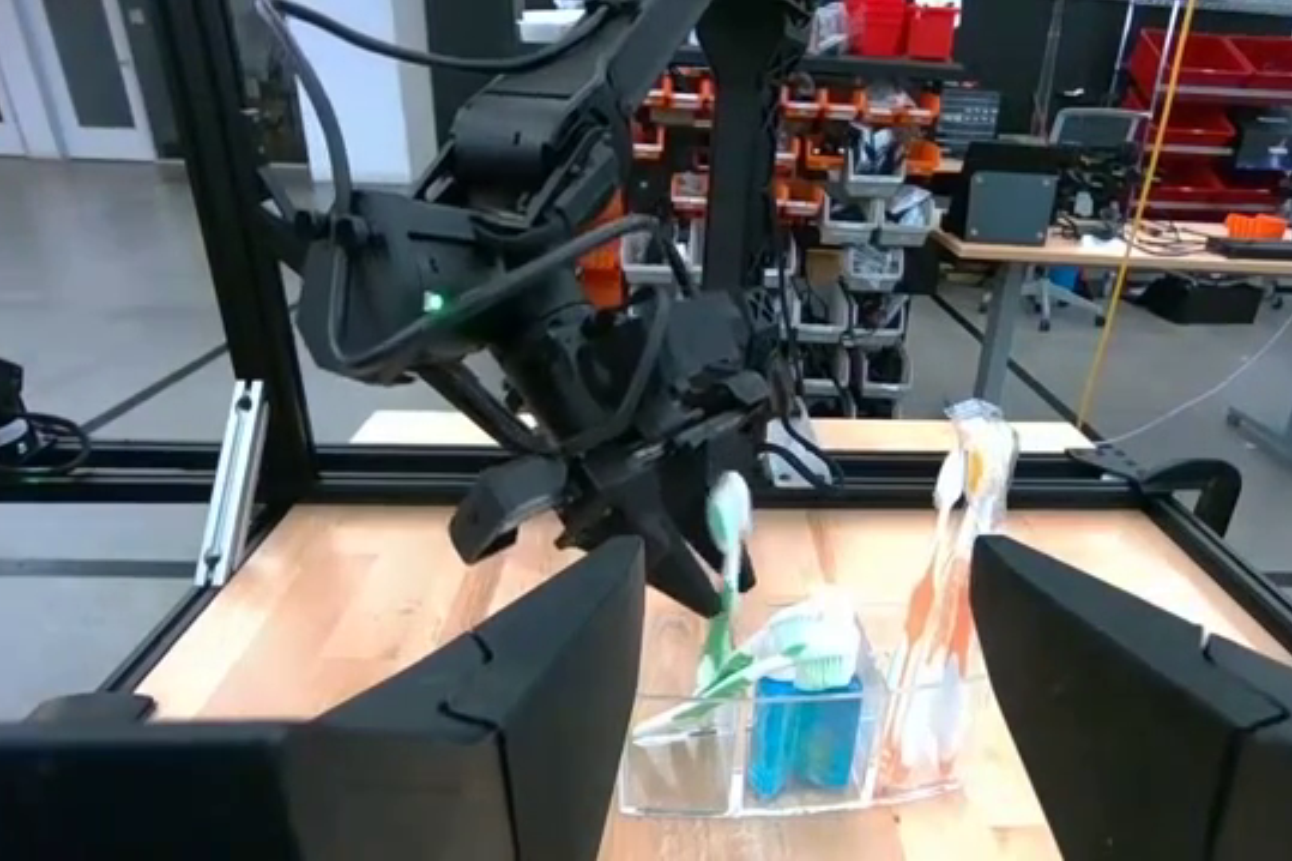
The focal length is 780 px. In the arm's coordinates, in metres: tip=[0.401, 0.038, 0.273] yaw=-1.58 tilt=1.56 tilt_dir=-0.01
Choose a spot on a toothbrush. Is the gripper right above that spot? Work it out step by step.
Toothbrush: pixel (732, 492)
Where the gripper would land: below the picture
Error right in the picture ≈ -0.009 m
Error up in the picture ≈ 0.238 m
Picture right, in the arm's axes = (cos(yaw), sin(yaw)) = (cos(-1.58), sin(-1.58)) = (-0.009, -1.000)
Picture up, in the arm's axes = (-sin(yaw), cos(yaw)) = (1.000, -0.009)
Move = error right * picture right + error up * picture up = -0.009 * (-0.009, -1.000) + 0.238 * (1.000, -0.009) = (0.238, 0.007) m
Target = tip + move = (0.401, 0.038) + (0.238, 0.007) = (0.639, 0.045) m
Length of the move = sqrt(0.238^2 + 0.007^2) = 0.238 m
Lined up (within 0.02 m)? 0.238 >= 0.02, so no
